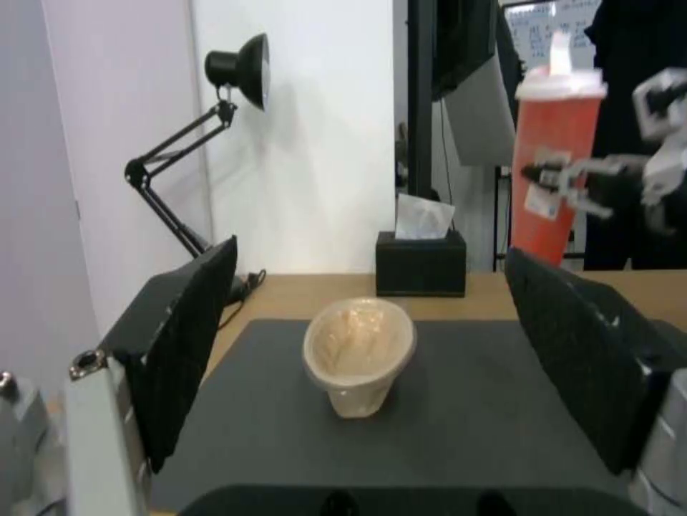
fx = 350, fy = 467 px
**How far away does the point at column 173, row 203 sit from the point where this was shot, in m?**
About 0.985 m from the camera.

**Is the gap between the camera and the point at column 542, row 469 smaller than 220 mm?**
Nope

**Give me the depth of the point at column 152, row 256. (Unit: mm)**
The point at column 152, row 256 sits about 1037 mm away.

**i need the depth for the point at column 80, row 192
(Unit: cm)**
Looks like 103.0 cm.

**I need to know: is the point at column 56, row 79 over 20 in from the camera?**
Yep

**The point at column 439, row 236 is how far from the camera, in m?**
About 0.810 m from the camera.

